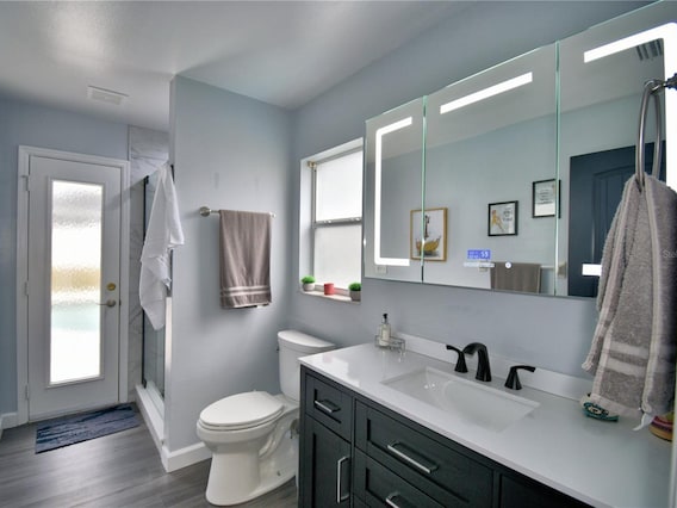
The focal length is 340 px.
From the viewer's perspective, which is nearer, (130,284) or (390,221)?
(390,221)

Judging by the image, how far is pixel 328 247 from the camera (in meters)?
2.58

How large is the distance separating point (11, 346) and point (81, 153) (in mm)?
1669

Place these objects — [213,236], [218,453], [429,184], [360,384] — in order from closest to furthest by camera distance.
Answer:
[360,384]
[429,184]
[218,453]
[213,236]

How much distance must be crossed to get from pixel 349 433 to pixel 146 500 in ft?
4.62

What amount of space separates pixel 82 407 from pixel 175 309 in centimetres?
169

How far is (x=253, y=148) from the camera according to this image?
251cm

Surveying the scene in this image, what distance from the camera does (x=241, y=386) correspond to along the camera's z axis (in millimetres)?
2459

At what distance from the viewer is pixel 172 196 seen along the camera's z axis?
2083mm

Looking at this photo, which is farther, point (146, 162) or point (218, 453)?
point (146, 162)

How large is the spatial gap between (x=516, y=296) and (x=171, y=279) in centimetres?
197

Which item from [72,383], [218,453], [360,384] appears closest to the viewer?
[360,384]

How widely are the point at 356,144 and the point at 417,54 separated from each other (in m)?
0.63

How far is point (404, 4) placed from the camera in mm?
1562

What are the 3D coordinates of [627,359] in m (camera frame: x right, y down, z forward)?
(0.68, 0.25, 0.83)

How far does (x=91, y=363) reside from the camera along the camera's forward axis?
2911 mm

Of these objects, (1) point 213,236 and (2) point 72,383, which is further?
(2) point 72,383

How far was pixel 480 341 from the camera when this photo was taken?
150cm

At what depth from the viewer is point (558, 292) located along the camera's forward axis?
121 centimetres

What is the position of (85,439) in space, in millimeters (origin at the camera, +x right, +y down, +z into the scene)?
(-1884, 1376, 2438)

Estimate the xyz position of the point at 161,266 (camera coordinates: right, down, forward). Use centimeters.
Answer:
(-112, 8, 210)

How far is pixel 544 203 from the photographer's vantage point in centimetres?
124

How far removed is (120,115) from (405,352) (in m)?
2.97
